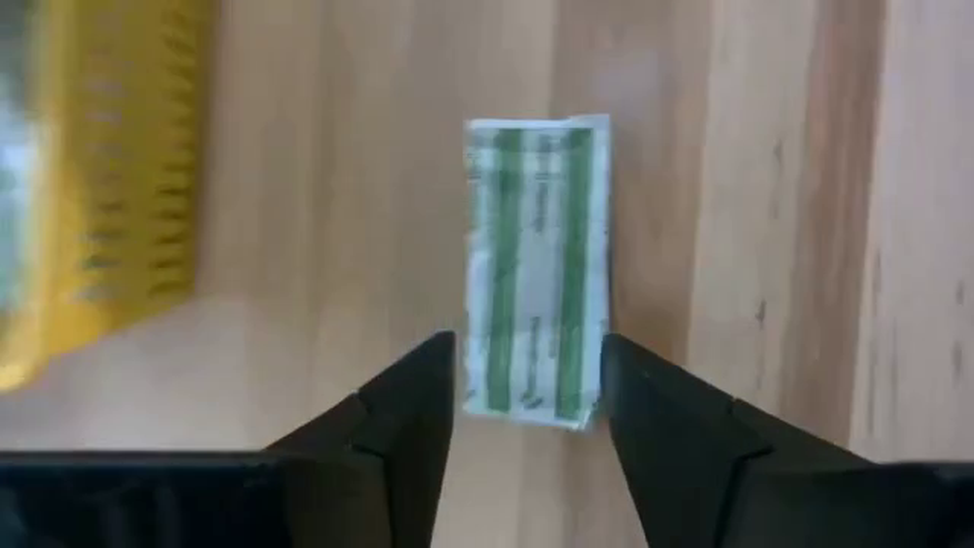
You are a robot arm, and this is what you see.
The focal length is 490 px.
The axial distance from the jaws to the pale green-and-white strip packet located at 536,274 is 0.04 meters.
